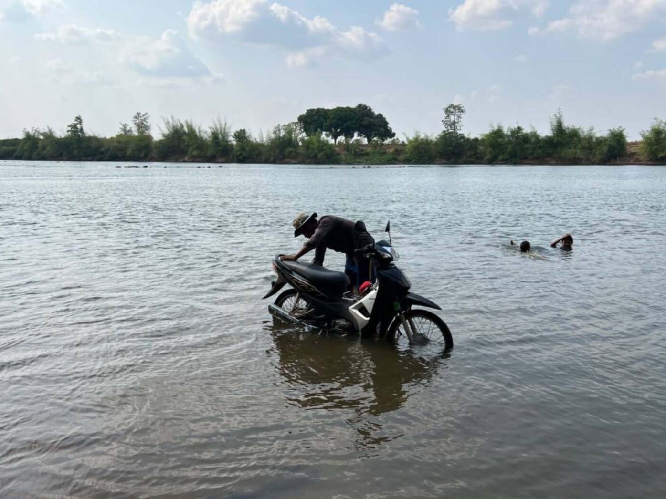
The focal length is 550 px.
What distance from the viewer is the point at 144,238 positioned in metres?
15.3

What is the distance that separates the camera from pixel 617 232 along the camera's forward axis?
16.9m

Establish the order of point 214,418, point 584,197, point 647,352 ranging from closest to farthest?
point 214,418 < point 647,352 < point 584,197

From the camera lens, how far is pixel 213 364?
6026mm

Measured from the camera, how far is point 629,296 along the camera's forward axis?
29.5 ft

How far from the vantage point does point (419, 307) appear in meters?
8.67

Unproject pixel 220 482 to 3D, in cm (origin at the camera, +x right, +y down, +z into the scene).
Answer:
(-77, 160, 379)

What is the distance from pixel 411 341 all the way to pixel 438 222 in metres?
14.3

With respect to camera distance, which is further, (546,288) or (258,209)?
(258,209)

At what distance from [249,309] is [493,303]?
379 centimetres

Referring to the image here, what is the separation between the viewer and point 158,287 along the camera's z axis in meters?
9.48

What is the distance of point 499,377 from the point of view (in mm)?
5642

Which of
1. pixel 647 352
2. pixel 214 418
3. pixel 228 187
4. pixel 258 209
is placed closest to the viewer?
pixel 214 418

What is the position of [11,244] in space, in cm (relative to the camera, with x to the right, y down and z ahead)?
(-801, -11, 1383)

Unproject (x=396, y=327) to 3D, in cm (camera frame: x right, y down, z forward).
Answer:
(76, 92, 652)

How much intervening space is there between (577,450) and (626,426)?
2.25 feet

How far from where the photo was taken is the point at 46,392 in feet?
17.0

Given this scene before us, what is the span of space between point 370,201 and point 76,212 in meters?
14.6

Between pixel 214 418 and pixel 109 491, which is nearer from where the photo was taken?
pixel 109 491

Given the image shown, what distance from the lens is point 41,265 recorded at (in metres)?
11.3

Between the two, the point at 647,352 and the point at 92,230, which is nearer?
the point at 647,352

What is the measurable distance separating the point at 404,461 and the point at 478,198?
93.6 feet

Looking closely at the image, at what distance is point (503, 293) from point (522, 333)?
227 cm
